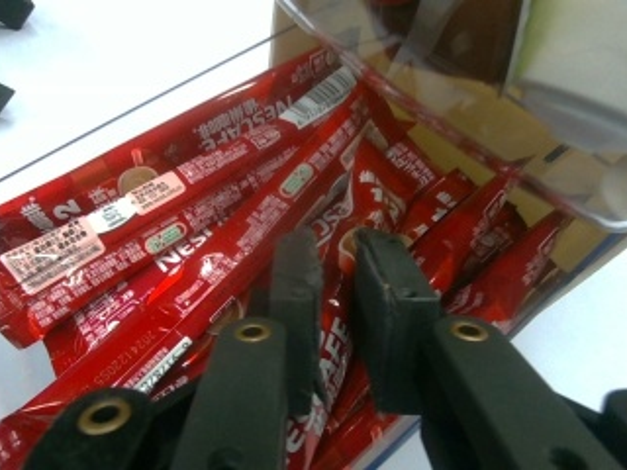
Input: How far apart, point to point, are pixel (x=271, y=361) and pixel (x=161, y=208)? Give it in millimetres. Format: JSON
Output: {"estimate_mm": 83}
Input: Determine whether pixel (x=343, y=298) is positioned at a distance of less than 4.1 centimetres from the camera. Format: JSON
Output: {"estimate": false}
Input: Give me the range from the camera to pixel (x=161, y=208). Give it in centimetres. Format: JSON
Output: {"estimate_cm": 12.9}
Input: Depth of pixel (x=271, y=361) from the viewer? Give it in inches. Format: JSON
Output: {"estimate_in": 2.4}
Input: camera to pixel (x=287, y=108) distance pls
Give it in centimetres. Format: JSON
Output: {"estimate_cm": 15.5}
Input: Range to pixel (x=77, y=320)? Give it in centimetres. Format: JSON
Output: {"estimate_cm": 12.2}
